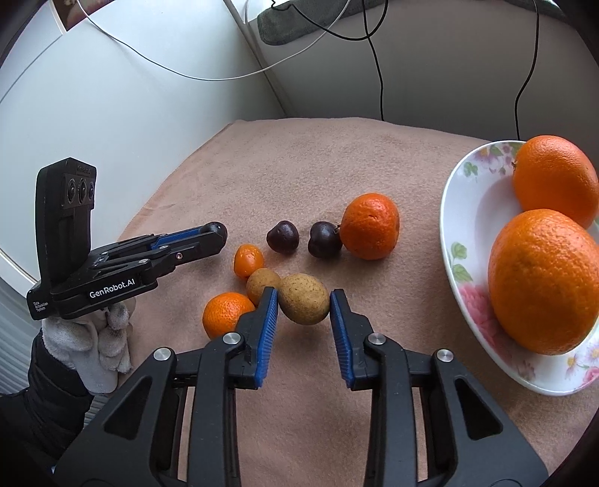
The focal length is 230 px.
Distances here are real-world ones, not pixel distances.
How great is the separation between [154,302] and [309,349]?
0.174m

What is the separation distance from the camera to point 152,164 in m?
0.327

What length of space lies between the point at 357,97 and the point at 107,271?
0.437m

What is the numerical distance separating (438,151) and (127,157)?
0.430 meters

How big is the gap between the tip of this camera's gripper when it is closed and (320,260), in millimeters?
40

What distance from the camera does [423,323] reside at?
11.1cm

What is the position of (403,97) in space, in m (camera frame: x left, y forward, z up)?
(-0.169, 0.303, 0.228)

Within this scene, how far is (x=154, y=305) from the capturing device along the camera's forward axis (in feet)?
0.642

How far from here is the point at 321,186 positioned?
205 mm

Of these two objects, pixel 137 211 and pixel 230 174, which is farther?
pixel 137 211

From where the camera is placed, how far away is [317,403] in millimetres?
104

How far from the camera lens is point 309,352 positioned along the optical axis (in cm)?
12.6

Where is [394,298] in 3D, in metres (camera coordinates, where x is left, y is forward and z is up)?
(-0.056, 0.127, -0.037)

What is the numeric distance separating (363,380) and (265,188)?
0.675 ft

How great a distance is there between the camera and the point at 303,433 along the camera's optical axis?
9.4 centimetres

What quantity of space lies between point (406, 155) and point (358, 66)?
0.239m

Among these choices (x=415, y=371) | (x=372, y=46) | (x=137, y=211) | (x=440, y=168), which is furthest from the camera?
(x=137, y=211)

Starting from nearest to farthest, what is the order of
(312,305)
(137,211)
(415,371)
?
(415,371) → (312,305) → (137,211)

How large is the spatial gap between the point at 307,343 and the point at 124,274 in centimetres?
11.9

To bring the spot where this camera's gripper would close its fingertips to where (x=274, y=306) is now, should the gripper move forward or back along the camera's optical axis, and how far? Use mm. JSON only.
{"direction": "back", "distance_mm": 19}

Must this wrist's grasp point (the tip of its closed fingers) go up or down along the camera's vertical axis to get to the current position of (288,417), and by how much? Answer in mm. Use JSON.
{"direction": "down", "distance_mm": 67}

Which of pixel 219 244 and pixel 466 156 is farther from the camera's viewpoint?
pixel 219 244

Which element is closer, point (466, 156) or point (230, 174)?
point (466, 156)

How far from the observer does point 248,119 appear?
0.450 metres

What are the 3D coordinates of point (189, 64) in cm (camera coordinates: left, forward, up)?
(20.5, 29.8, 31.5)

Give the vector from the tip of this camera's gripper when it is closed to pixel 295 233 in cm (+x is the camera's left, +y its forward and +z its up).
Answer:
(0.5, 4.1, 3.9)

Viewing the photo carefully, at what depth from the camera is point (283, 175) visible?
0.234m
